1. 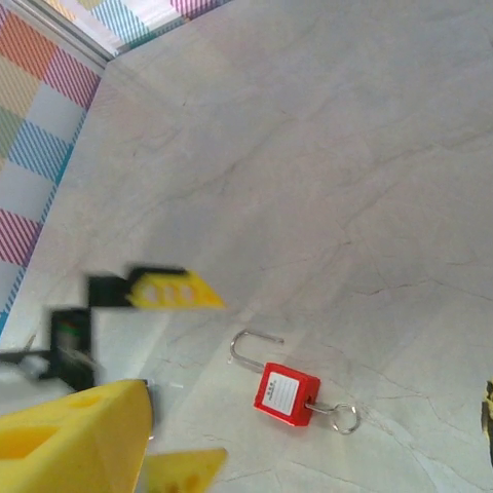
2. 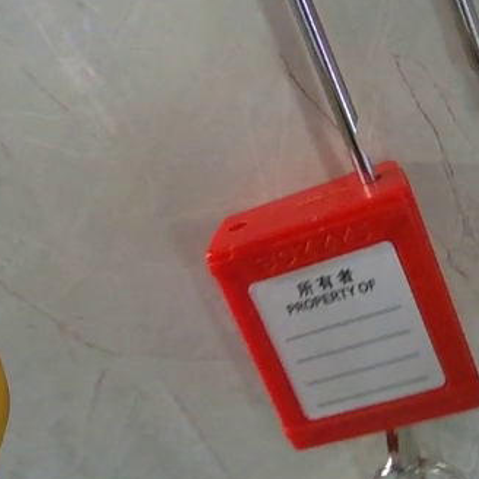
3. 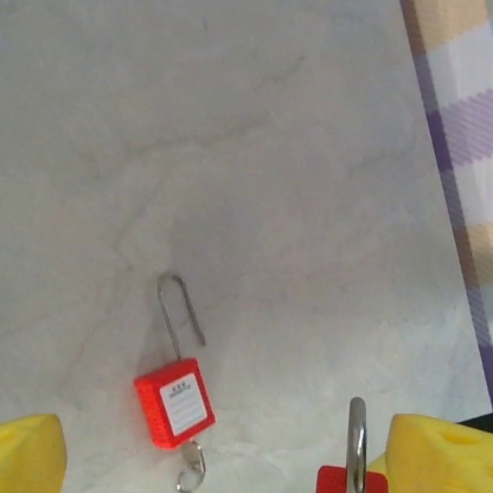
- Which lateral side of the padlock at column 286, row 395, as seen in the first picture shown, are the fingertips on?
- right
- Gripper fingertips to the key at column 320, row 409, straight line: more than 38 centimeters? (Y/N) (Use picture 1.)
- N
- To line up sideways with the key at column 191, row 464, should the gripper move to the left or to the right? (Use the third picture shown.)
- left
